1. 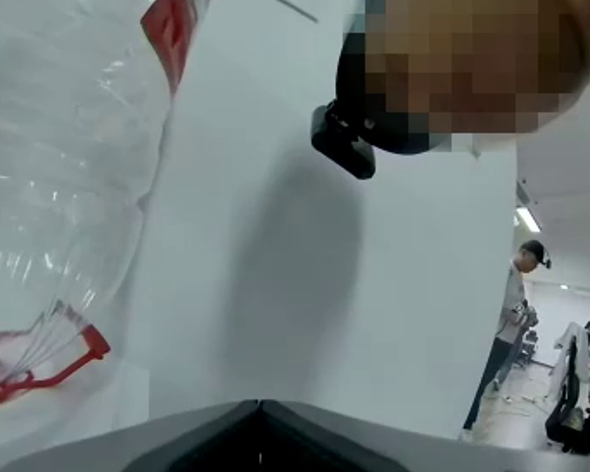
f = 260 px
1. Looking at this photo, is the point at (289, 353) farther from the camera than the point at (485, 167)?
nope
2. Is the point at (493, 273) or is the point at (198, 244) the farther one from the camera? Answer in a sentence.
For the point at (493, 273) versus the point at (198, 244), the deeper object is the point at (493, 273).
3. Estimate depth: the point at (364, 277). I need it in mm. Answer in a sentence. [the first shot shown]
In camera coordinates, the point at (364, 277) has a depth of 417 mm.
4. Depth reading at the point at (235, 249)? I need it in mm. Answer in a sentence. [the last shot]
Seen from the camera, the point at (235, 249) lies at a depth of 312 mm.
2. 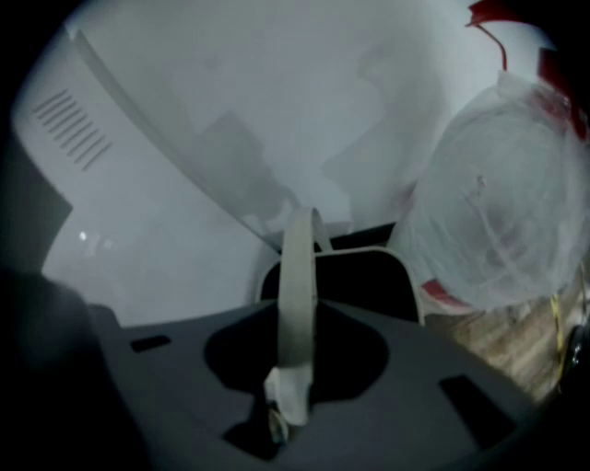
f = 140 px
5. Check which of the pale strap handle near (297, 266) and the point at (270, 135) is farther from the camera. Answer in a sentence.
Of the pale strap handle near (297, 266) and the point at (270, 135), the one sitting further away is the point at (270, 135).
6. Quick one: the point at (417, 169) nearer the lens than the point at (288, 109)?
nope
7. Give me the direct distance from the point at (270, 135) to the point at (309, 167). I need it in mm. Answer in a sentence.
Measured in 3D, the distance from the point at (270, 135) to the point at (309, 167) is 74 mm.
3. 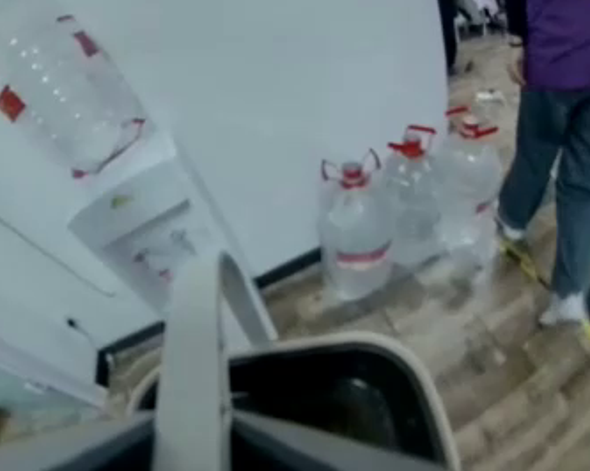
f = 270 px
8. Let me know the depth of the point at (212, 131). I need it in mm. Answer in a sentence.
The range from the camera to the point at (212, 131) is 723 mm.
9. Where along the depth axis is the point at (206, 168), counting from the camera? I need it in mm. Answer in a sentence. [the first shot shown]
Relative to the camera, the point at (206, 168) sits at a depth of 297 mm.
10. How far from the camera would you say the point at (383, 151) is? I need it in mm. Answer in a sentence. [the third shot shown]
The image puts the point at (383, 151) at a depth of 903 mm.
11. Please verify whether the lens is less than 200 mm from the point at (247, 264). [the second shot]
nope
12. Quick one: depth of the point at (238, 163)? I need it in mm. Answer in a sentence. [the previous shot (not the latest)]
The point at (238, 163) lies at roughly 181 mm from the camera.
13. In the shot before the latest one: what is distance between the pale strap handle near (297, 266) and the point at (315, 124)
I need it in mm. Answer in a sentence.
Going straight from the pale strap handle near (297, 266) to the point at (315, 124) covers 166 mm.
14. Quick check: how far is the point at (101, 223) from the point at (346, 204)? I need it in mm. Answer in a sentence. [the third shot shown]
The distance separating the point at (101, 223) and the point at (346, 204) is roughly 664 mm.
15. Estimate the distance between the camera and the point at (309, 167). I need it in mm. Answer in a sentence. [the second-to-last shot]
From where the picture was taken, the point at (309, 167) is about 198 mm away.
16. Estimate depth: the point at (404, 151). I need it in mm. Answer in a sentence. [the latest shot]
The estimated depth of the point at (404, 151) from the camera is 877 mm.
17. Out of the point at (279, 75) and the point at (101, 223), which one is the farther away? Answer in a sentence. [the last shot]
Given the point at (279, 75) and the point at (101, 223), the farther one from the lens is the point at (279, 75).
